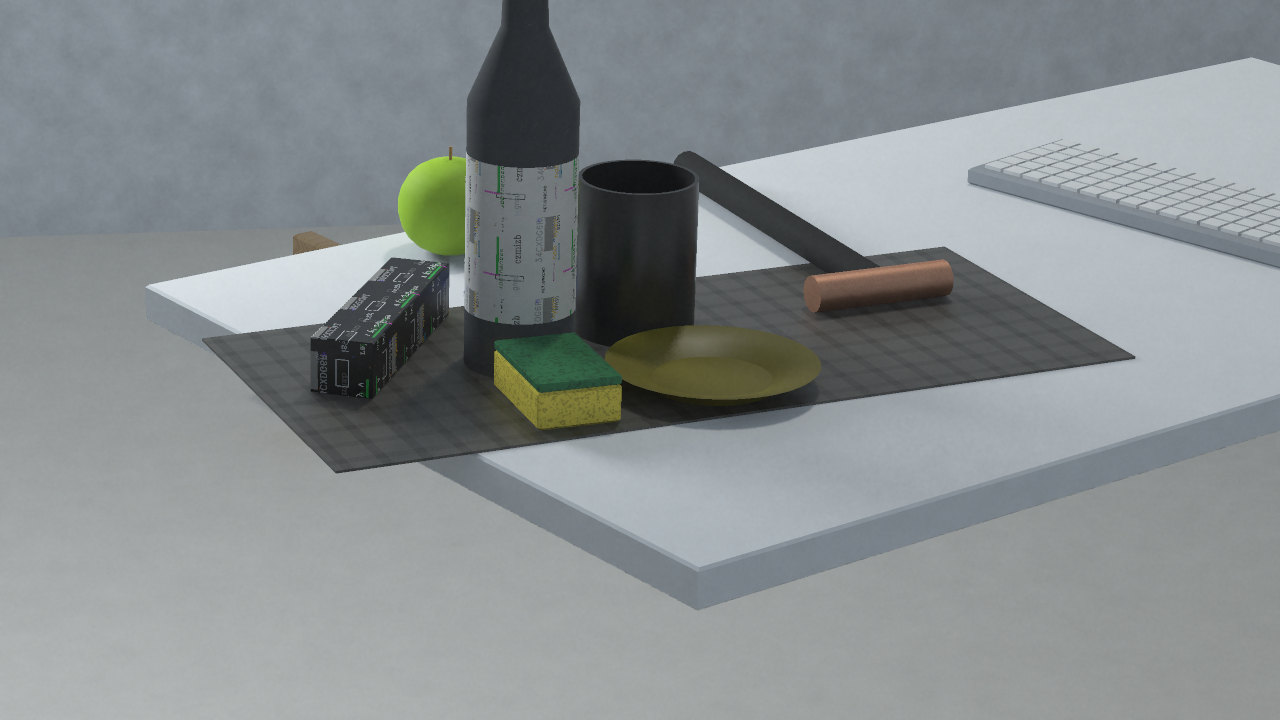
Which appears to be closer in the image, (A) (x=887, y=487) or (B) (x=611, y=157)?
(A) (x=887, y=487)

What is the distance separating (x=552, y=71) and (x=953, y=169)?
648 millimetres

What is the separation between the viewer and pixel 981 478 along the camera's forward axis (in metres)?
2.115

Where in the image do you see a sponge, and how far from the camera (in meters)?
[557,381], 2.160 meters

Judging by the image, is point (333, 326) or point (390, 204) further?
point (390, 204)

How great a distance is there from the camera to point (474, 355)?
2.263m

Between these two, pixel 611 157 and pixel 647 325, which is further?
pixel 611 157

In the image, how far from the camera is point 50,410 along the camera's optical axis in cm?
444.9

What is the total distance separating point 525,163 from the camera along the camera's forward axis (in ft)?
7.222

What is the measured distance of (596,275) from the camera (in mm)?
2311

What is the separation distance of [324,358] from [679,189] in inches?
11.87

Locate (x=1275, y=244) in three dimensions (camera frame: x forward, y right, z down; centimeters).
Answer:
(254.5, 48.7, -8.8)

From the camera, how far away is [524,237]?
2.219 meters

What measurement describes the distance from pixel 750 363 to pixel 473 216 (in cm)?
21.9

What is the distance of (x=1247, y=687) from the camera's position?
374.7 cm

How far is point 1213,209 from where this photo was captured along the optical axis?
2.623 m

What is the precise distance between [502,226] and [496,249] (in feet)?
0.057

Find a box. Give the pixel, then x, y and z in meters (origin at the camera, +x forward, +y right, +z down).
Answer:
(379, 328), at (2.226, -0.174, -0.021)

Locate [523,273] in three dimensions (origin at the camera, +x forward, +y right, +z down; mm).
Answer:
(2227, -78, -58)
